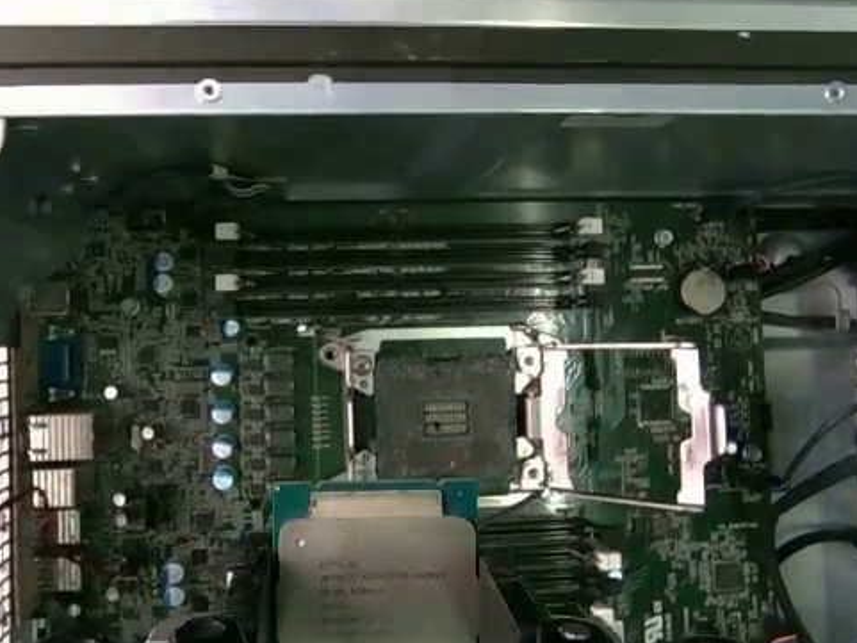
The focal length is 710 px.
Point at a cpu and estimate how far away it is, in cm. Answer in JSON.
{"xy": [373, 585], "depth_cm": 15.0}
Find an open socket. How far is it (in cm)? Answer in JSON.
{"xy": [444, 406], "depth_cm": 29.3}
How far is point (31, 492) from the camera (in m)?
0.255
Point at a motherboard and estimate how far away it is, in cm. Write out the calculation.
Pixel: (143, 399)
Opposite edges: (27, 424), (766, 427)
Apparent size = √((766 − 27)² + (427 − 424)²) = 739 px
True size ≈ 30.3 cm
Depth = focal length × true size ÷ apparent size = 710 × 30.3 ÷ 739 = 29.1 cm
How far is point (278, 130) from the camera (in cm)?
16.7
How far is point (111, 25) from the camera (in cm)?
14.3
